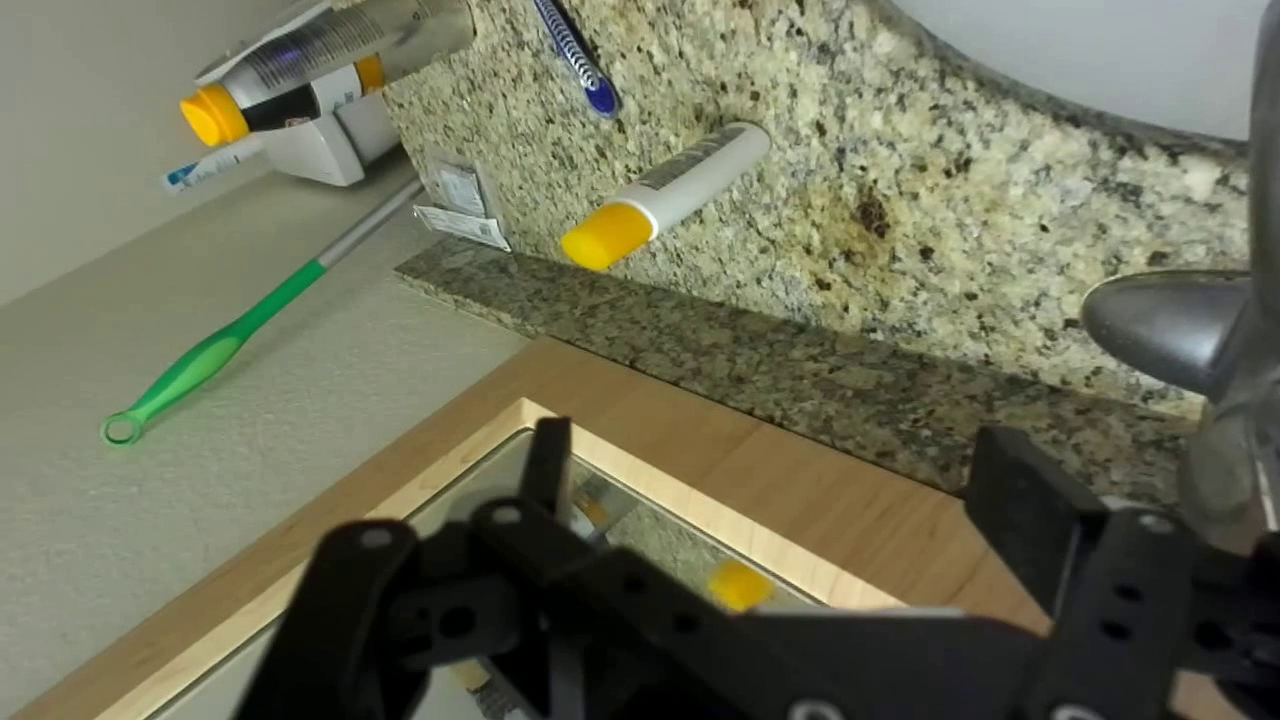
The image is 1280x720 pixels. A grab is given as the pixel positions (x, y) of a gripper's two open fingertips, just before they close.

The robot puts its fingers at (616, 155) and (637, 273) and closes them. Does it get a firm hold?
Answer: Yes

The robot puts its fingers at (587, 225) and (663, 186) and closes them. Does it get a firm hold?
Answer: Yes

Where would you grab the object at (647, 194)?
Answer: [[622, 180], [637, 256]]

